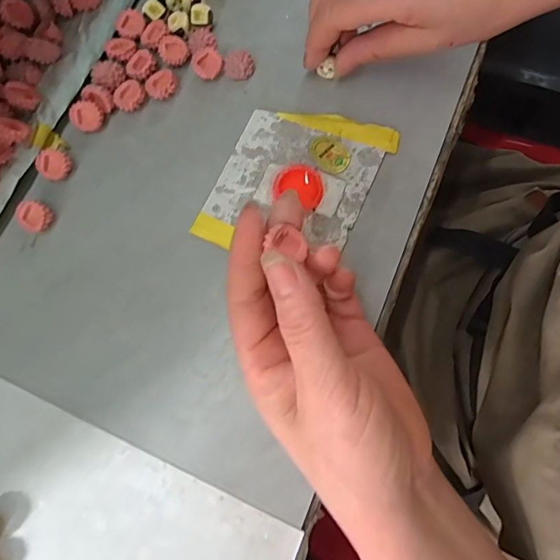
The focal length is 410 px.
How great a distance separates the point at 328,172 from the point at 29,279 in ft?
0.651

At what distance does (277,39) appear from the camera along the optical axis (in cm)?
26.7

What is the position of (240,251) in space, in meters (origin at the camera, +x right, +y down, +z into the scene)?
(-0.018, -0.014, 0.187)

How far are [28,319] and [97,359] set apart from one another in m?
0.052

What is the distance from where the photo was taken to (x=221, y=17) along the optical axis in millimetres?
272

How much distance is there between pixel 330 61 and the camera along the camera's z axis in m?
0.250

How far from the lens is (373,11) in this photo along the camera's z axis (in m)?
0.197

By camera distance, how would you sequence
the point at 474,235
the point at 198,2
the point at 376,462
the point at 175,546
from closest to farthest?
the point at 376,462 < the point at 175,546 < the point at 198,2 < the point at 474,235

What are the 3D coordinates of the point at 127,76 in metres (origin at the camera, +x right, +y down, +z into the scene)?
(-0.102, -0.137, 0.266)

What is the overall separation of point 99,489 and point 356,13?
29.2 centimetres

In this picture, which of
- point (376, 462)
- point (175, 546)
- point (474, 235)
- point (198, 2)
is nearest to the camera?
point (376, 462)

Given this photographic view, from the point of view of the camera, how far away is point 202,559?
23.7 centimetres

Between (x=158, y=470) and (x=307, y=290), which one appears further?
(x=158, y=470)

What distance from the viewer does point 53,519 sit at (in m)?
0.245

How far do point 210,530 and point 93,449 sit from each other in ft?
0.256

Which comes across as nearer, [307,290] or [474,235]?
[307,290]

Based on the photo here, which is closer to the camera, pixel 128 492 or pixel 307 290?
pixel 307 290

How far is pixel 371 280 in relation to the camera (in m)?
0.248

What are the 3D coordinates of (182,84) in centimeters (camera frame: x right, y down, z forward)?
(-6.6, -13.5, 27.1)

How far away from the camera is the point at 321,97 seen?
26.0 cm

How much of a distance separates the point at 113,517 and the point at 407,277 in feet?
0.912

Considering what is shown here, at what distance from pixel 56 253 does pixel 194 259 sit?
3.53 inches

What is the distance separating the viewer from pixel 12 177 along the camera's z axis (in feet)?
0.845
